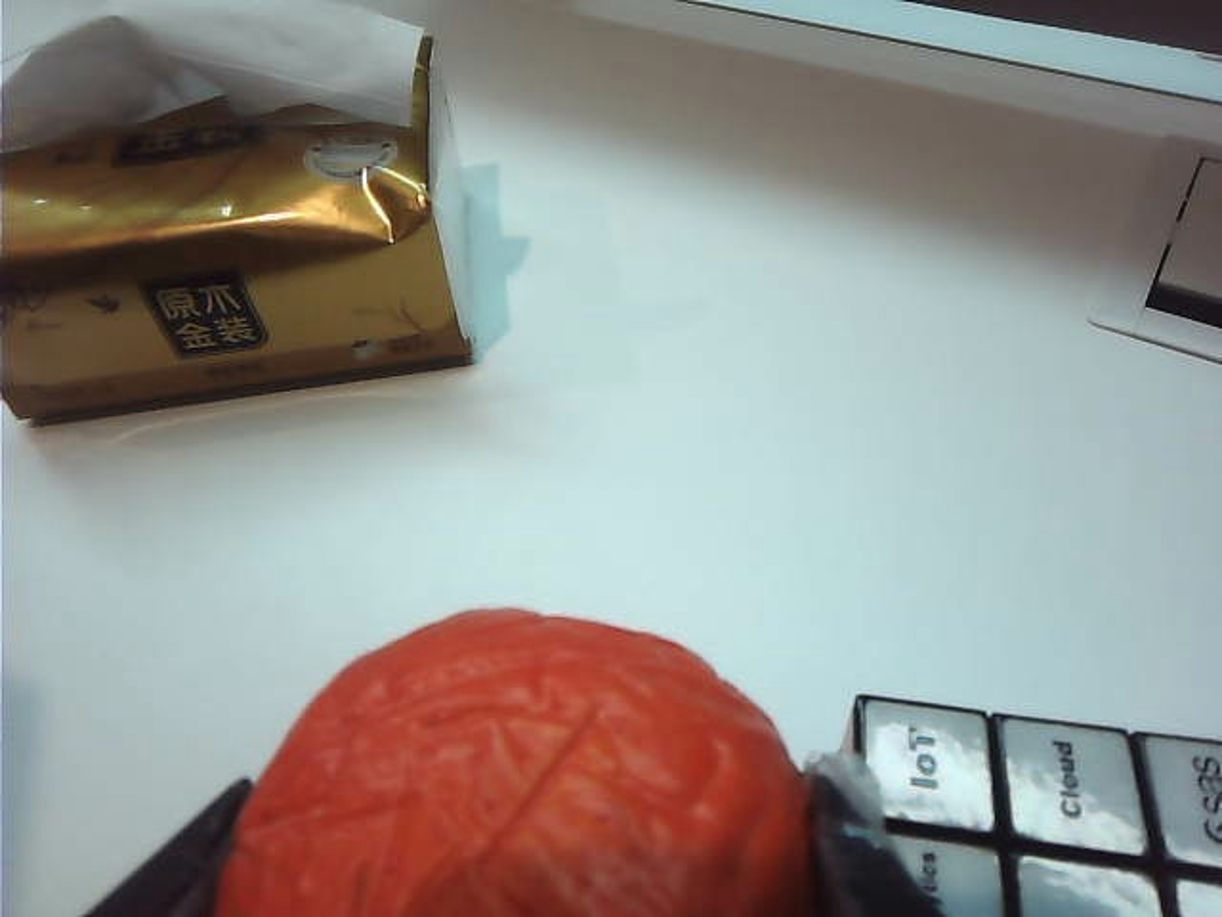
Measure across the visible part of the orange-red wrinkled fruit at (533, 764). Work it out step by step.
True size ≈ 5.6 cm
Endpoints: (270, 764), (791, 764)
Size in pixels = 791 - 270 = 521 px
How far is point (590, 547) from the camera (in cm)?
22.0
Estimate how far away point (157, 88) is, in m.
0.233
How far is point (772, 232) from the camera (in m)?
0.300
